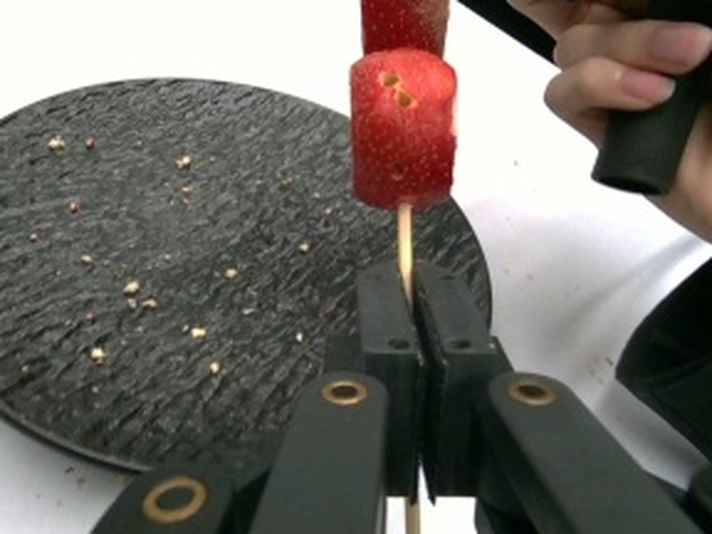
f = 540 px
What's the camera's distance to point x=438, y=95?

approximately 9.2 centimeters

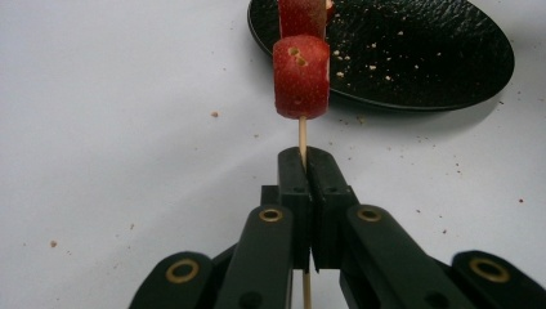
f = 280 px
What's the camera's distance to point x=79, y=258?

approximately 12.8 centimeters

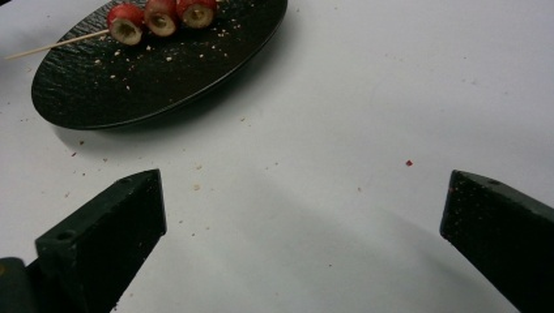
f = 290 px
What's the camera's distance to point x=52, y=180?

approximately 18.2 centimeters

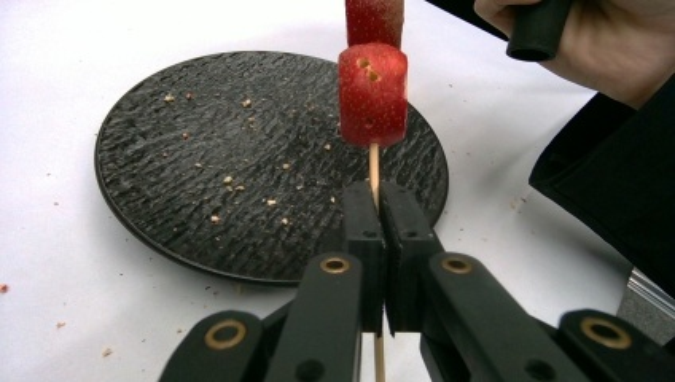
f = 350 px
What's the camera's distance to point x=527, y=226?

approximately 23.3 centimeters

